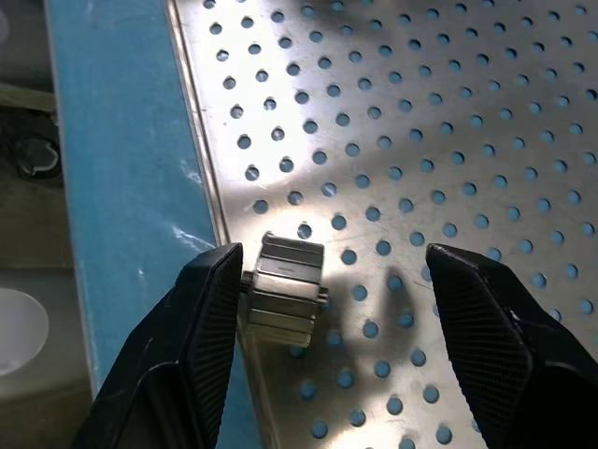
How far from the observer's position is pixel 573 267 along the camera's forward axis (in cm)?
14.6

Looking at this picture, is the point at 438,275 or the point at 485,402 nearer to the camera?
the point at 485,402

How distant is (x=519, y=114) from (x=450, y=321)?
0.12 m

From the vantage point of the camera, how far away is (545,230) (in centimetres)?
15.0

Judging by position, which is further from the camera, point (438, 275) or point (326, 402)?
point (326, 402)

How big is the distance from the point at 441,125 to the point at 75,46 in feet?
0.54

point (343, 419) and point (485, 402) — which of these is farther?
point (343, 419)

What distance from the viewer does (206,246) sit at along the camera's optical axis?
5.62 inches

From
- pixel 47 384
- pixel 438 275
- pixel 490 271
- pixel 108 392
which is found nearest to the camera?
pixel 108 392

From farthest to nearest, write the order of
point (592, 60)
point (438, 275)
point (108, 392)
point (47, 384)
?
1. point (47, 384)
2. point (592, 60)
3. point (438, 275)
4. point (108, 392)

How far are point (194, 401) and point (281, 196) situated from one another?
3.68 inches

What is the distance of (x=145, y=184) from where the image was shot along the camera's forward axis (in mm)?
148

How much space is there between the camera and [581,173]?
6.17 inches

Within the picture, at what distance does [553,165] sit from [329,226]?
0.10 m

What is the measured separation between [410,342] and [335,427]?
4.0 cm

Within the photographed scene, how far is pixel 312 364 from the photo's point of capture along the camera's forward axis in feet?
0.42

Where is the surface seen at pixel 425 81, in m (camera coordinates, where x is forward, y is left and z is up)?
(0.163, -0.059, 0.064)

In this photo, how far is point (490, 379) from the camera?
71 millimetres

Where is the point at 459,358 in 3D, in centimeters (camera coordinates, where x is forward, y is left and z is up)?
(8.5, -3.8, -3.1)

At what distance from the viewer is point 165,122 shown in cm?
15.4

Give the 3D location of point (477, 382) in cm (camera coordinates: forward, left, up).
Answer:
(7.6, -3.8, -3.2)

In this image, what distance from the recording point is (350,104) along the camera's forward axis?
0.517 feet

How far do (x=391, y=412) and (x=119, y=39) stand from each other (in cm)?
18.8
